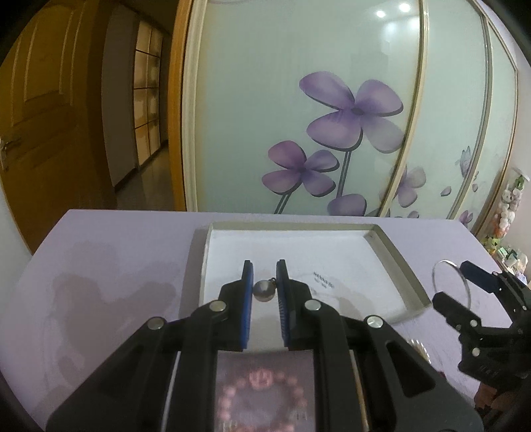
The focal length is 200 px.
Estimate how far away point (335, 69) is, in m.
0.488
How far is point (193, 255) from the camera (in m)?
0.272
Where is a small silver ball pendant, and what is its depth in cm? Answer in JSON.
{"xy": [264, 291], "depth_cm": 11.4}
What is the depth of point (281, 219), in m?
0.366
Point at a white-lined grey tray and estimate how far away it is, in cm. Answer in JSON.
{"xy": [391, 258], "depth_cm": 28.8}
